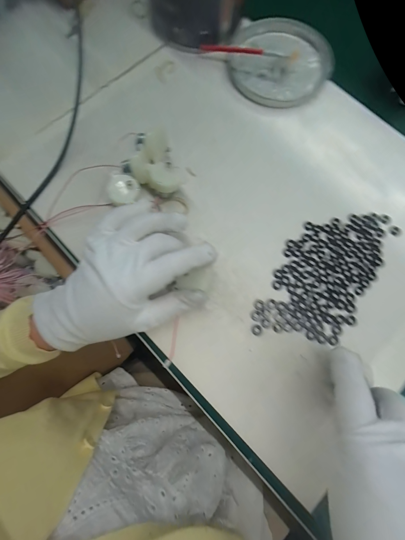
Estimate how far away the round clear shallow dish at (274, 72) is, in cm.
31.1
